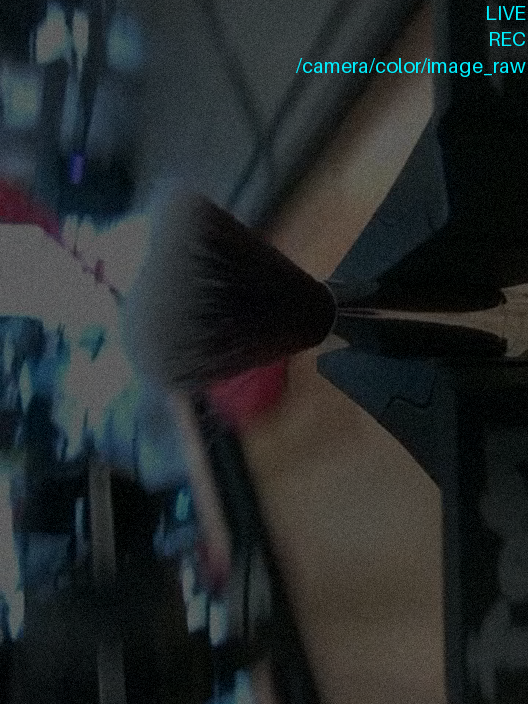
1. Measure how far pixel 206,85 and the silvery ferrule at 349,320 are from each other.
I'd say 254.1 centimeters.
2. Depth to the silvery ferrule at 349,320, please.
The camera is 8.9 centimeters from the silvery ferrule at 349,320.
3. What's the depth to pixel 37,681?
About 17.7 centimeters from the camera.
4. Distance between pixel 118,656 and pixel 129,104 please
About 356.8 centimeters apart.
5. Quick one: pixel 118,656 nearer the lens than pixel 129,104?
Yes
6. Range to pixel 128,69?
It's about 314.3 centimeters away.
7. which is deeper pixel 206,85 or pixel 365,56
Pixel 206,85, by depth.
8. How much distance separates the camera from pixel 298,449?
It's 45.5 centimeters away.
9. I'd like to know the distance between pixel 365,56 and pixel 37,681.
About 38.8 centimeters apart.
